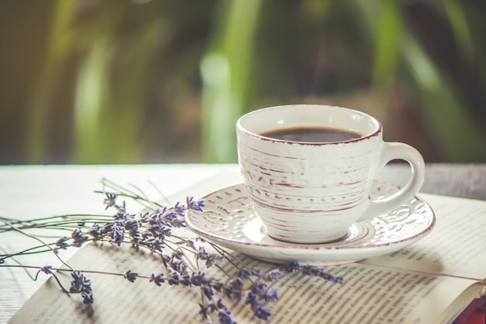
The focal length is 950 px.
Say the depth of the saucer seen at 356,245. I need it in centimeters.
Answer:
About 55.6 cm.
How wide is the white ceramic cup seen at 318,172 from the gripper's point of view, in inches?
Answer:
4.3 in, roughly.
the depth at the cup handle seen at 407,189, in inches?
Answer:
It's about 23.4 in away.
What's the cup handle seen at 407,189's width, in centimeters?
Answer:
About 2.9 cm across.
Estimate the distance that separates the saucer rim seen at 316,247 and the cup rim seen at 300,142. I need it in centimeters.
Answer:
Close to 6.4 cm.
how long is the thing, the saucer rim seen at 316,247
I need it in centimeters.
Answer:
13.5 cm, roughly.
